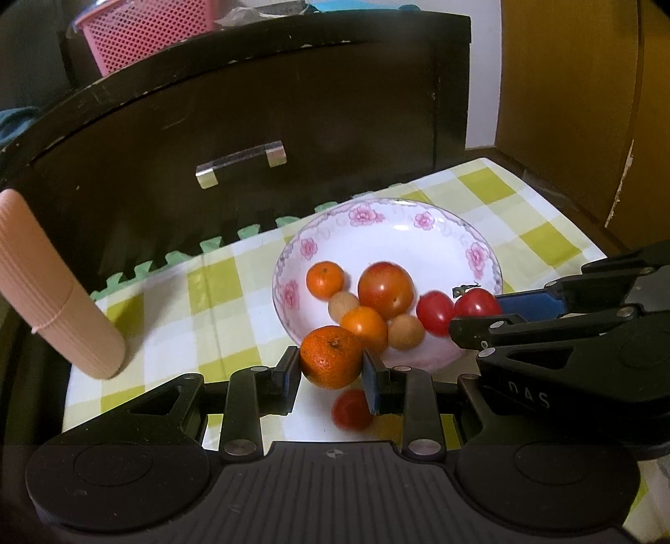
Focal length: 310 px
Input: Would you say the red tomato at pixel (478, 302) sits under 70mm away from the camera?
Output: Nope
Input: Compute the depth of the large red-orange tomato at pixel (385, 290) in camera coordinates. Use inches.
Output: Roughly 8.8in
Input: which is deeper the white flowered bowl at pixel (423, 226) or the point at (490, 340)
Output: The white flowered bowl at pixel (423, 226)
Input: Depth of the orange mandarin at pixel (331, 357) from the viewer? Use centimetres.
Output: Roughly 13.9cm
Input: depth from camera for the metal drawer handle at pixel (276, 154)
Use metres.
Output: Roughly 0.285m
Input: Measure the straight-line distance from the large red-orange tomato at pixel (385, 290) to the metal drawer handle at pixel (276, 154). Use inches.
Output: Roughly 6.8in
